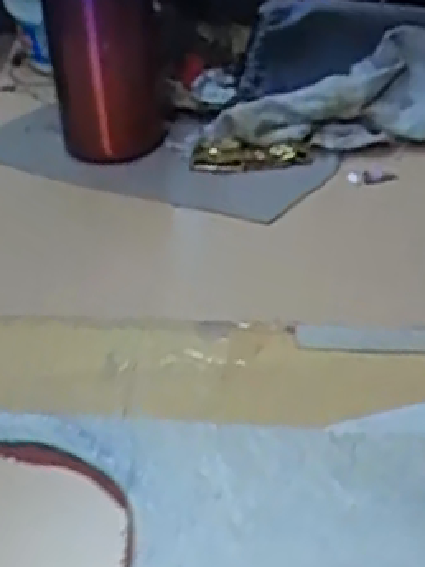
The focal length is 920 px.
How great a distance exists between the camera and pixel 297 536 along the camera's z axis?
0.383 metres

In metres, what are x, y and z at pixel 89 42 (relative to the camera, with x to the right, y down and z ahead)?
(-0.080, -0.156, 0.597)

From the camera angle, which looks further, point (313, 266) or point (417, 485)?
point (313, 266)

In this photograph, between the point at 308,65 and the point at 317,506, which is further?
the point at 308,65

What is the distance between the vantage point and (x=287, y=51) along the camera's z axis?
629mm

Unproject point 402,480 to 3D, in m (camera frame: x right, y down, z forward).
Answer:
(0.082, 0.086, 0.406)

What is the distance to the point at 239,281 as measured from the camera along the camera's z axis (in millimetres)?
534

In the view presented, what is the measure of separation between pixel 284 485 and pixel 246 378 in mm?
71

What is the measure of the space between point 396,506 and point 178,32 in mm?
431

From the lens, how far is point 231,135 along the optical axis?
2.043ft

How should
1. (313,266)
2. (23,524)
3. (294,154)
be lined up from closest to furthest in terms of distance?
(23,524) < (313,266) < (294,154)

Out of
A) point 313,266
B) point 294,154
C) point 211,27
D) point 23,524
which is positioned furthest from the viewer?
point 211,27

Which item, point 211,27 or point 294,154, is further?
point 211,27

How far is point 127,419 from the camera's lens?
44.1 cm

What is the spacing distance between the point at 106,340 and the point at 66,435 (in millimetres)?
71

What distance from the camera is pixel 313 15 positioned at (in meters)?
0.607

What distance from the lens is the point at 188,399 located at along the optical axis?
1.486 ft

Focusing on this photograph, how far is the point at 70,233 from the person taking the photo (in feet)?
1.840

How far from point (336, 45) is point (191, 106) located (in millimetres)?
112

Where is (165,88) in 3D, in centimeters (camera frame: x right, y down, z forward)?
(-3.4, -14.1, 66.8)

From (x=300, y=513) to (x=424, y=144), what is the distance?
1.032 feet

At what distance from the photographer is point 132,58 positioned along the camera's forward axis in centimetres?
61.7

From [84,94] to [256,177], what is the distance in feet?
0.420
